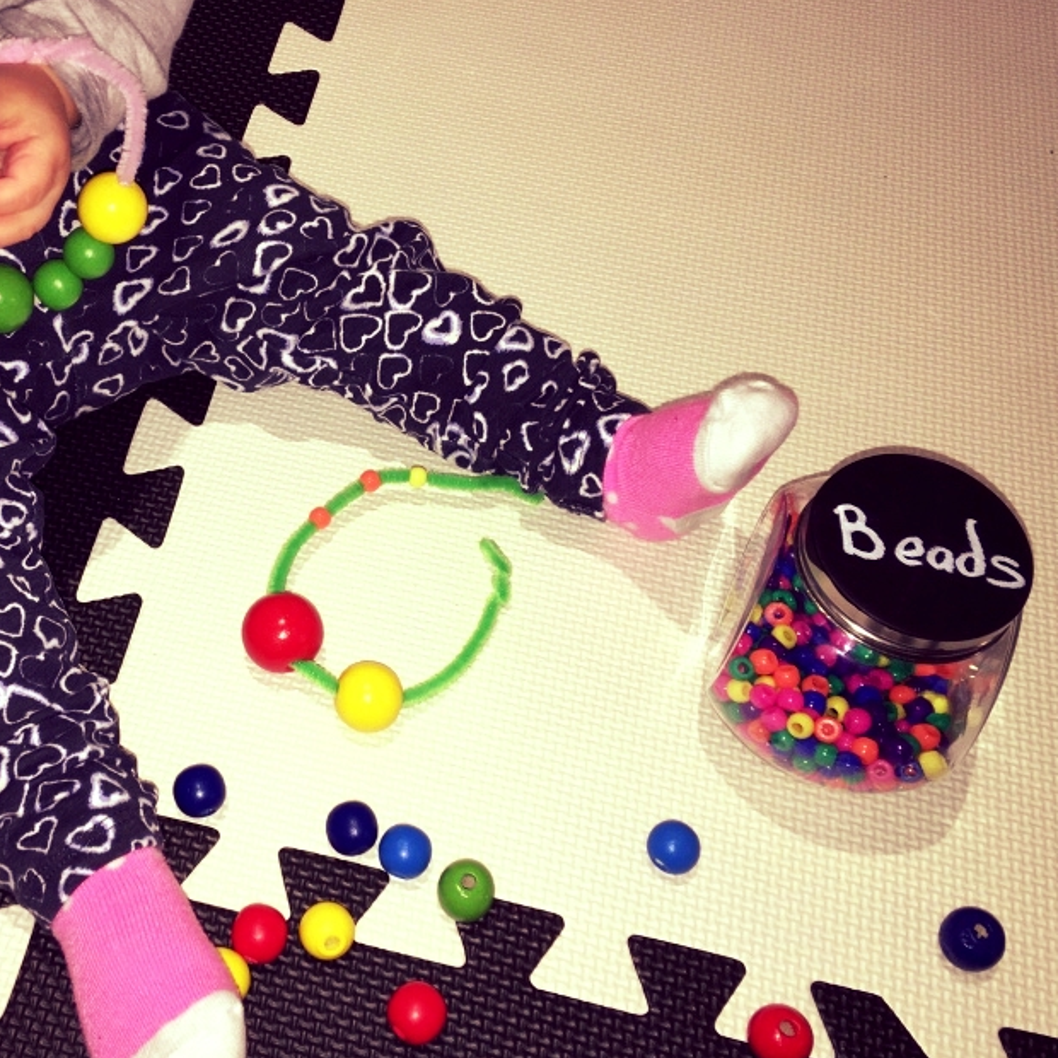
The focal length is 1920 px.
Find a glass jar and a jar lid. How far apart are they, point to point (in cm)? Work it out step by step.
Glass jar: pixel (874, 620), depth ≈ 61.8 cm
Jar lid: pixel (915, 555), depth ≈ 62.1 cm
Offset across the image ≈ 2.5 cm
Depth offset = 62.1 − 61.8 = 0.3 cm
Distance = √(offset across the image² + depth offset²) = √(2.5² + 0.3²) = 2.5 cm
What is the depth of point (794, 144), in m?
0.81
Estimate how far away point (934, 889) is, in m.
0.64
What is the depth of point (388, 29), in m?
0.83
